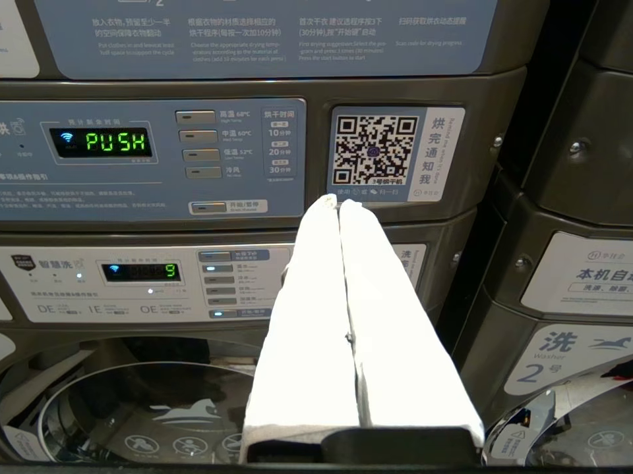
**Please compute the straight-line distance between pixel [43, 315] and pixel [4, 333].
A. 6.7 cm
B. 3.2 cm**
A

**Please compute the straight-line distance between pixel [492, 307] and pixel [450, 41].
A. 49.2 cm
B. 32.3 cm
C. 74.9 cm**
B

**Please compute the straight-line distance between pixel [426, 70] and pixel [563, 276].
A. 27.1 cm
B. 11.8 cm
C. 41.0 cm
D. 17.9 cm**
A

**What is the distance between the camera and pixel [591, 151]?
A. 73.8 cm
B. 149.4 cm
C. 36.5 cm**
C

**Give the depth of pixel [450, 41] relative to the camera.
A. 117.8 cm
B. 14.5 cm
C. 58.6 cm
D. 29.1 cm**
D

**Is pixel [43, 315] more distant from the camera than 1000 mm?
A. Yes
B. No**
B

